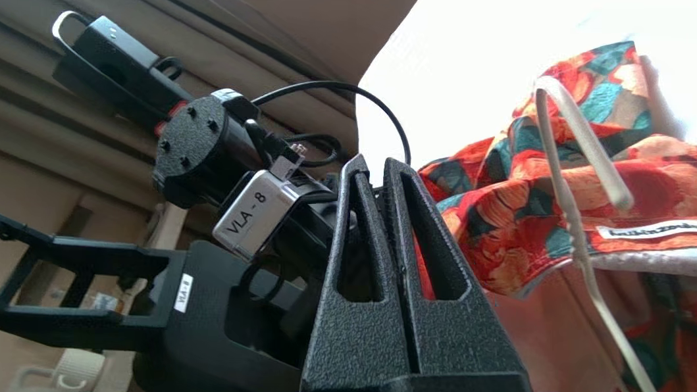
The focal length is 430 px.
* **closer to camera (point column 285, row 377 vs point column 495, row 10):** point column 285, row 377
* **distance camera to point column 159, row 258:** 41.3 cm
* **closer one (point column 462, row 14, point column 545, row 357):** point column 545, row 357
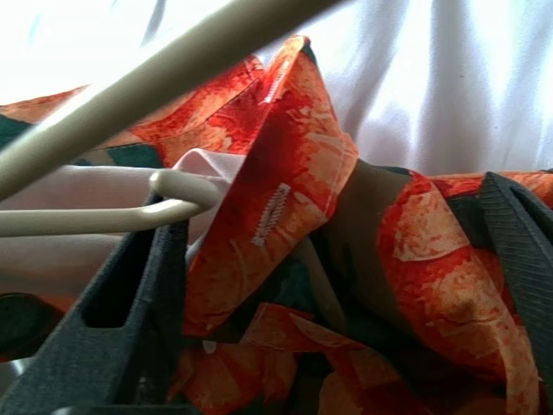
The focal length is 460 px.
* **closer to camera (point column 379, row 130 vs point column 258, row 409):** point column 379, row 130
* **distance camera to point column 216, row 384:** 28.6 cm
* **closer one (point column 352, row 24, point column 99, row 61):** point column 352, row 24
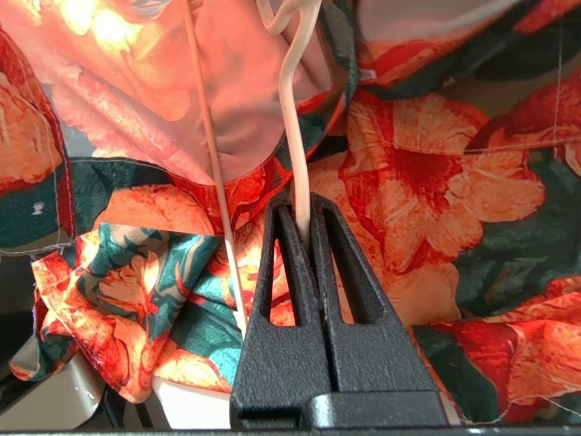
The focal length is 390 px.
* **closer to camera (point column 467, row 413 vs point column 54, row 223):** point column 54, row 223
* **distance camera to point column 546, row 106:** 15.7 cm
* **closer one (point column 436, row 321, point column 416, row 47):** point column 416, row 47
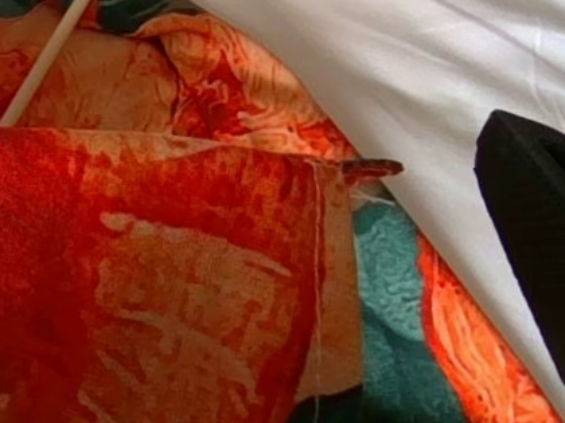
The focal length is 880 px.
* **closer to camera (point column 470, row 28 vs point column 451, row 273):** point column 451, row 273
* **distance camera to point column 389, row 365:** 25.0 cm
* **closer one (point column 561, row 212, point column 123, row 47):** point column 561, row 212
